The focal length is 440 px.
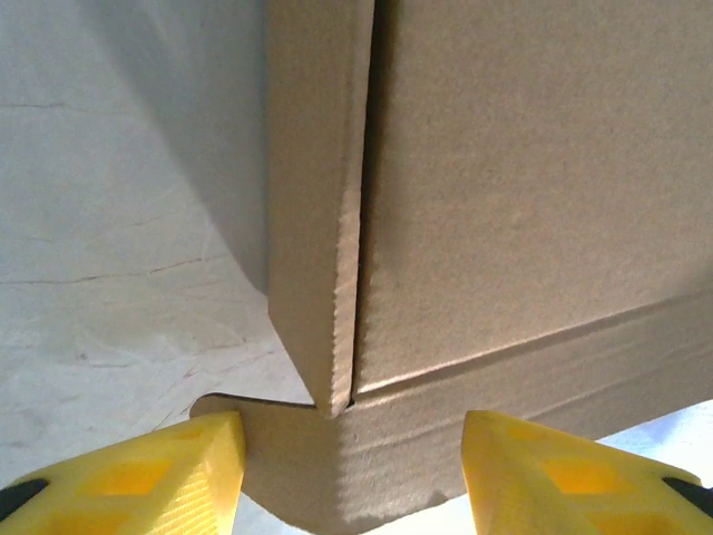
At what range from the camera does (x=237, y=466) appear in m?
0.089

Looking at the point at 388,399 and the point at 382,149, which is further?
the point at 388,399

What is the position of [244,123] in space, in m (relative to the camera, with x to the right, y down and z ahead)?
(-0.023, -0.032, 0.094)

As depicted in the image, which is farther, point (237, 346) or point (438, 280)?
point (237, 346)

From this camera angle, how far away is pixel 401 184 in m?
0.078

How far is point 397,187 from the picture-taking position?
7.8 centimetres

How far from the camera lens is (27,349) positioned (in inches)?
3.66

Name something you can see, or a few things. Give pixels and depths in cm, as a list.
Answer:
- paper box (524, 178): 9.1 cm

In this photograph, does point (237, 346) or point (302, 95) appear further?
point (237, 346)

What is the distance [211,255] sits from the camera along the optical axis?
0.104m

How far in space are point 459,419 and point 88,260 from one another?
0.307 feet

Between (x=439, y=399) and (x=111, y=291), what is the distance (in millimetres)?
79

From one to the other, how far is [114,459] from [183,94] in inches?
2.66

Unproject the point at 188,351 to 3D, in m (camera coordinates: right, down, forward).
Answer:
(-0.041, 0.021, 0.112)

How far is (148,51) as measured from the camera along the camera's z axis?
0.081 meters

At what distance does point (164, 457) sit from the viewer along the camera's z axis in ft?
0.230

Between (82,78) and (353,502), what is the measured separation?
0.342ft

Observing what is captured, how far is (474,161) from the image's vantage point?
3.26 inches
